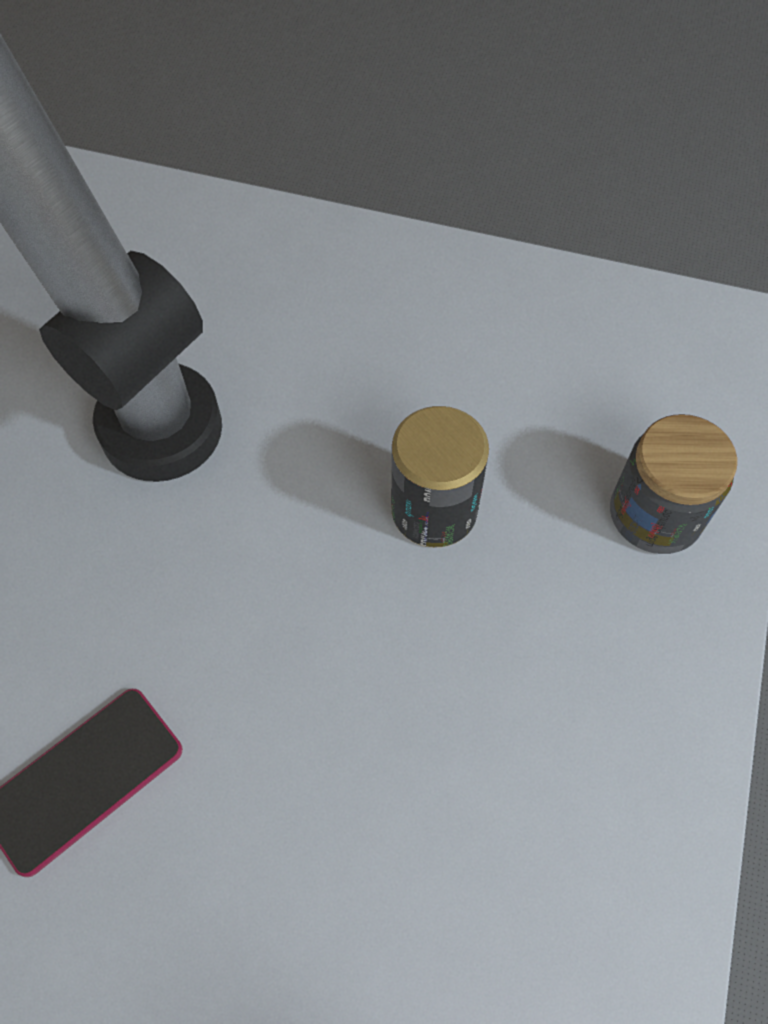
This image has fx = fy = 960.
Estimate the real-world distance between the surface at [378, 260] and the phone seen at [83, 780]. [inches] Leave out the unit.

21.7

How far does the camera sit from the surface at [462, 471]? [inches] Leave out the unit.

28.1

How far does the can seen at [437, 475] sit from the jar seen at [673, 483]? [inches] Leave out the unit.

7.0

Find the distance between the phone seen at [83, 780] and the camera. [inches] Leave out the unit.

28.0

